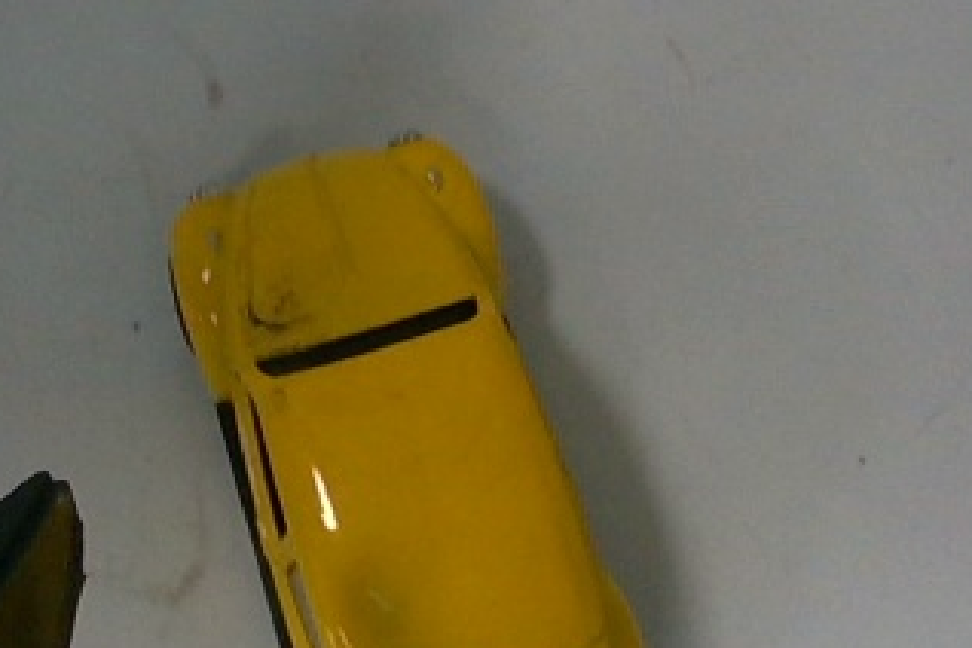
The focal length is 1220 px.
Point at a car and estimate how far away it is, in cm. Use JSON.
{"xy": [456, 625], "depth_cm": 15.3}
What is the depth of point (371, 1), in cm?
23.0
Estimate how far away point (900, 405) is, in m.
0.204
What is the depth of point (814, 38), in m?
0.232
